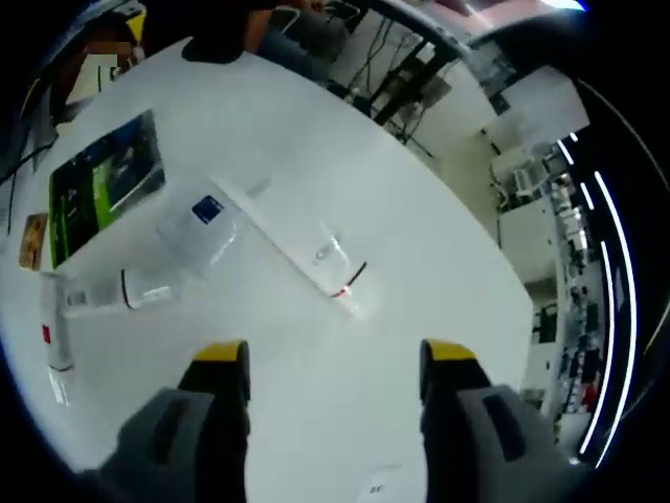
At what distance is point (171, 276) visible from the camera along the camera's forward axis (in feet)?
0.452

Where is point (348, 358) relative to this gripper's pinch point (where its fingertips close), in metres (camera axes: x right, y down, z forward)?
(0.002, 0.047, 0.061)

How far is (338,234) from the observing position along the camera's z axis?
0.703 feet

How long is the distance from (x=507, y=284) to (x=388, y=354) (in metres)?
0.395

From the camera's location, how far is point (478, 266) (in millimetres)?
333

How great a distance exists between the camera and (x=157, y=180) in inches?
5.56

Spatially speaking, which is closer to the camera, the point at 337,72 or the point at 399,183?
the point at 399,183

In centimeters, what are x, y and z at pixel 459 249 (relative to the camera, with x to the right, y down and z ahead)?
(19.8, 0.1, 30.9)

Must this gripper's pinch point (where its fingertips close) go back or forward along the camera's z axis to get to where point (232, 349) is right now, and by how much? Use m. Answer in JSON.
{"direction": "back", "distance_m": 0.039}

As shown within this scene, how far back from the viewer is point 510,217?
2.042m

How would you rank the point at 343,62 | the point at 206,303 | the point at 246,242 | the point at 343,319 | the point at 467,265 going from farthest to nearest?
the point at 343,62 > the point at 467,265 > the point at 343,319 > the point at 246,242 > the point at 206,303

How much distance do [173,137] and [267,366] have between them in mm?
234

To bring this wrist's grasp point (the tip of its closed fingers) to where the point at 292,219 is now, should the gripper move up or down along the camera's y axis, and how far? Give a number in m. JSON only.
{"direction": "up", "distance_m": 0.082}

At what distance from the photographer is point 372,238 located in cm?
23.3

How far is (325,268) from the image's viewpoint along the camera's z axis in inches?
7.84

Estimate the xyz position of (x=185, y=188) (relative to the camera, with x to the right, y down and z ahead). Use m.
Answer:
(-0.130, -0.054, 0.156)

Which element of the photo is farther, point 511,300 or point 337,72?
point 337,72

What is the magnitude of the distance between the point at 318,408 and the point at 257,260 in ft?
0.479

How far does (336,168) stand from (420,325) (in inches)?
8.14

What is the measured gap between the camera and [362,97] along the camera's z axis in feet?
4.066

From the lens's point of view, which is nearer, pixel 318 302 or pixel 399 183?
pixel 318 302

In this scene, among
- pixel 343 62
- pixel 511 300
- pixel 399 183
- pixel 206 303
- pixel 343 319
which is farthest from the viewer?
pixel 343 62

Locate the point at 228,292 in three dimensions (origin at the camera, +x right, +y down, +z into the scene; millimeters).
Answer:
(-83, 34, 157)

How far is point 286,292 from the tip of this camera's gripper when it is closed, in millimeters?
75

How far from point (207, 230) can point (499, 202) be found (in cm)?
343.1

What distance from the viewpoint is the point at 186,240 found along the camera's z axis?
150 mm

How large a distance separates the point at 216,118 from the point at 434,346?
273 millimetres
